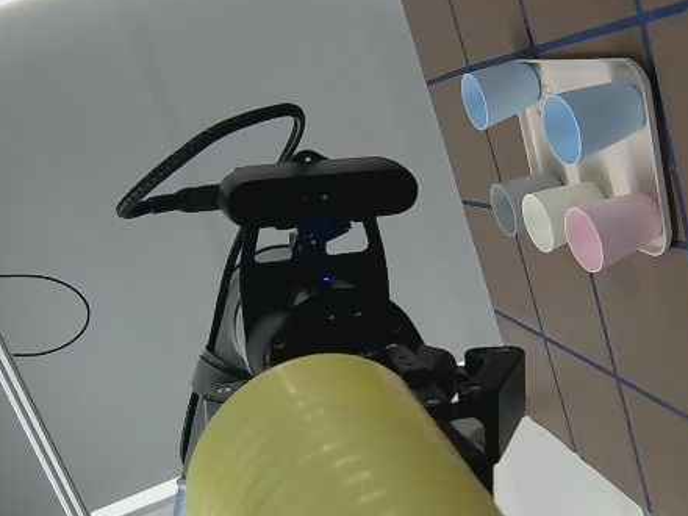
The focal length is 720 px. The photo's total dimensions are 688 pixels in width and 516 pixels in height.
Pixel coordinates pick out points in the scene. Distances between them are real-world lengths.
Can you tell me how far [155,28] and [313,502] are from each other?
5.960 feet

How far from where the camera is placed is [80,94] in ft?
5.930

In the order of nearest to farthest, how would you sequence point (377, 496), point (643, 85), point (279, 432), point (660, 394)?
point (377, 496)
point (279, 432)
point (643, 85)
point (660, 394)

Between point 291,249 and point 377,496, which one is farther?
point 291,249

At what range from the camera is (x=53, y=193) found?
72.82 inches

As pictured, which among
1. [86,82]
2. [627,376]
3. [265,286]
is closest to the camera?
[265,286]

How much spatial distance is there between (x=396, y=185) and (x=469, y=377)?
95mm

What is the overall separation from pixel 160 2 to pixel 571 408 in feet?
4.367

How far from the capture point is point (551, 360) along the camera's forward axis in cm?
130.2

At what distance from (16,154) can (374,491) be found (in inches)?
73.93

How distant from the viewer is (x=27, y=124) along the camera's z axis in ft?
5.913

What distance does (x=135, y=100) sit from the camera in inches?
72.10

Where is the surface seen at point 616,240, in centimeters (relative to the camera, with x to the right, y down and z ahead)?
(29.2, -1.9, 76.6)

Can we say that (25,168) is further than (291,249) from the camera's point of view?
Yes

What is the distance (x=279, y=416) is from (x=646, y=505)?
3.658ft

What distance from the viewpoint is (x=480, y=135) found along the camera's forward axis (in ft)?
4.043

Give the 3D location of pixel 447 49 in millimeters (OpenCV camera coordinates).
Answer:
(177, -354, 1236)

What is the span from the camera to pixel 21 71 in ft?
5.811

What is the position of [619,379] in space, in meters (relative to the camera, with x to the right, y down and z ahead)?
(0.407, 0.179, 1.047)

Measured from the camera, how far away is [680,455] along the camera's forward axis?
3.091 feet

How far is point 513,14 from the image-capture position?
0.957 meters

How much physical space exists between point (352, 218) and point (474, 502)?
190 millimetres

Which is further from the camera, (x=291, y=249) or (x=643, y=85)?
(x=643, y=85)
